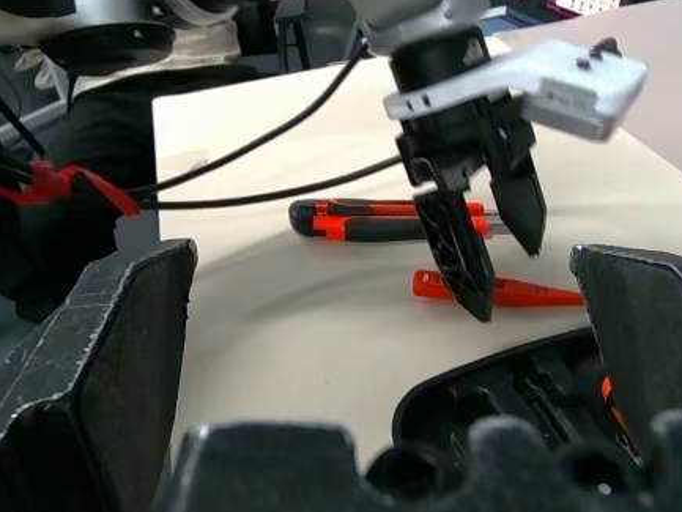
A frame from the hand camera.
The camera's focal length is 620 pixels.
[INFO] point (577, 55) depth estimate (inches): 10.5
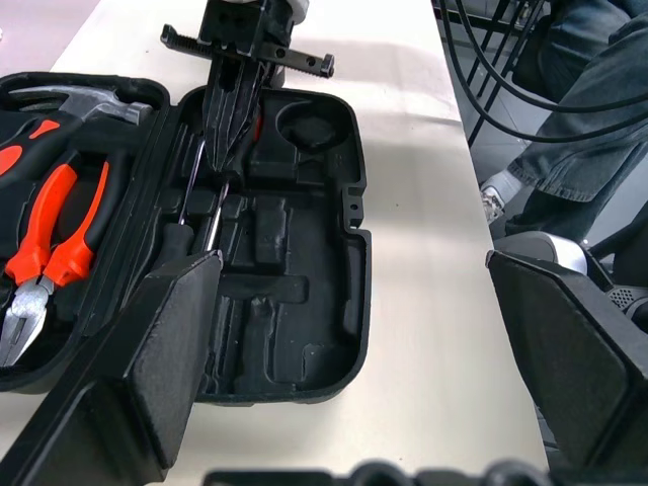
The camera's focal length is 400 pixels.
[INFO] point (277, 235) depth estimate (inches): 9.9
